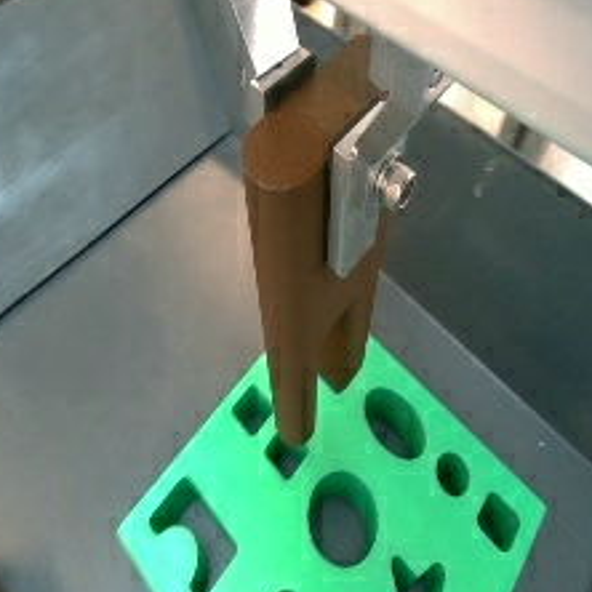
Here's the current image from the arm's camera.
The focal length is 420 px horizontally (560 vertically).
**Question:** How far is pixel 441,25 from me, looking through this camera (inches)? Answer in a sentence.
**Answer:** Along the camera's viewing axis, pixel 441,25 is 2.9 in out.

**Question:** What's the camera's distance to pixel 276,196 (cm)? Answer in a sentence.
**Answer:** In camera coordinates, pixel 276,196 has a depth of 11.4 cm.

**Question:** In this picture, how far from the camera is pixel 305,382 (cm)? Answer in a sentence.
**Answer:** Pixel 305,382 has a depth from the camera of 18.5 cm.

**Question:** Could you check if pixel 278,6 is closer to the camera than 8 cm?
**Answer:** No.

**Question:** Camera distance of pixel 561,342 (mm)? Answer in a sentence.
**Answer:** Along the camera's viewing axis, pixel 561,342 is 367 mm out.

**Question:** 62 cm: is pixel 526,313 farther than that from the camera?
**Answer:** No.

